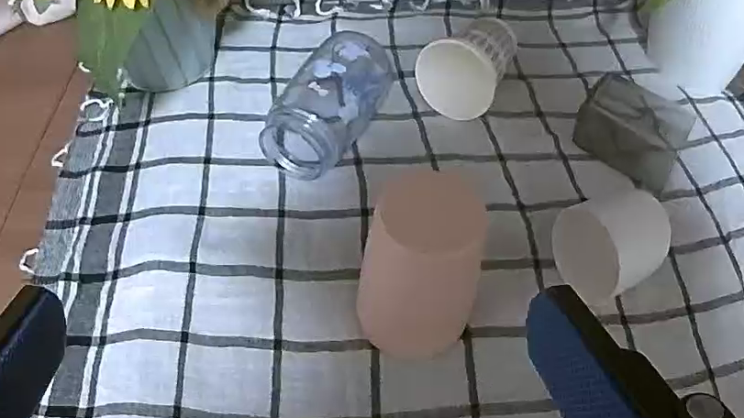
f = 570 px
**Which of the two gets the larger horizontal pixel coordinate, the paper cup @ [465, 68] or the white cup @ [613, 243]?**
the white cup

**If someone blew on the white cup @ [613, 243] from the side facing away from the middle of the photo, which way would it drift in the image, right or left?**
left

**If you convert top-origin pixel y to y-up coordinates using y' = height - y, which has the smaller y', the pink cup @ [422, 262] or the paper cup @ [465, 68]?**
the pink cup

